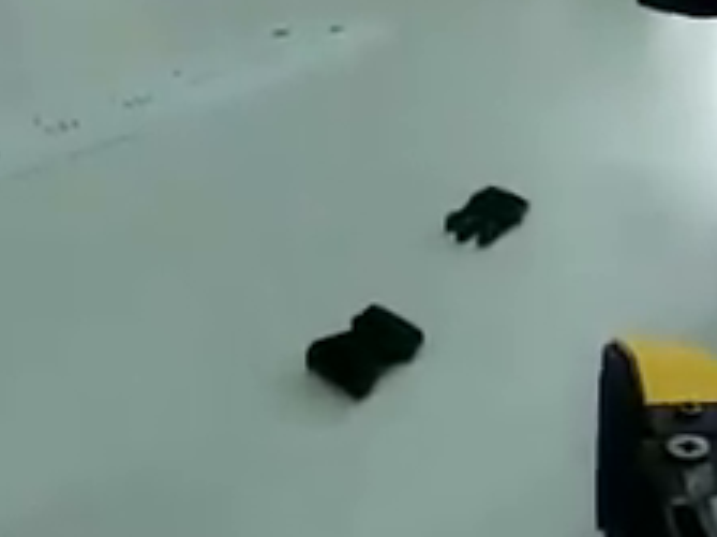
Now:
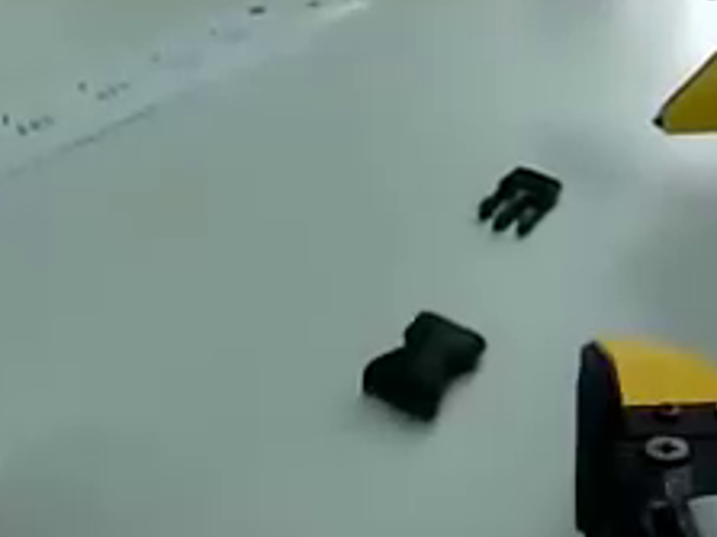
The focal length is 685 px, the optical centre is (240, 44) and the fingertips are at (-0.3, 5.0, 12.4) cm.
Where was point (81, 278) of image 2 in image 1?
[89, 258]
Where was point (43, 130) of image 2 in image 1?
[70, 132]
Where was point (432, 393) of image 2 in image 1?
[373, 375]
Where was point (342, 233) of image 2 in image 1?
[327, 236]
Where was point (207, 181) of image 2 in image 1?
[215, 183]
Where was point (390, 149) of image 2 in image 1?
[388, 164]
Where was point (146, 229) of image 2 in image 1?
[152, 221]
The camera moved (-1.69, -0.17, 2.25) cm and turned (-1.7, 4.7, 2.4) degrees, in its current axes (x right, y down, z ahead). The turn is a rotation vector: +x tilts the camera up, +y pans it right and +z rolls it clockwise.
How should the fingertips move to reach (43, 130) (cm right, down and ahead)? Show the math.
Match in image 1: (70, 132)
Lens distortion: too large to triangulate
Depth ≈ 27.9 cm
Right of the camera ≈ -8.3 cm
Down from the camera ≈ 3.6 cm
From the fingertips = (right, down, depth) − fingertips = (-8.3, 3.6, 27.9) − (-0.3, 5.0, 12.4) = (-8.0, -1.4, 15.5) cm
Would closing now pinch that exact spot? no
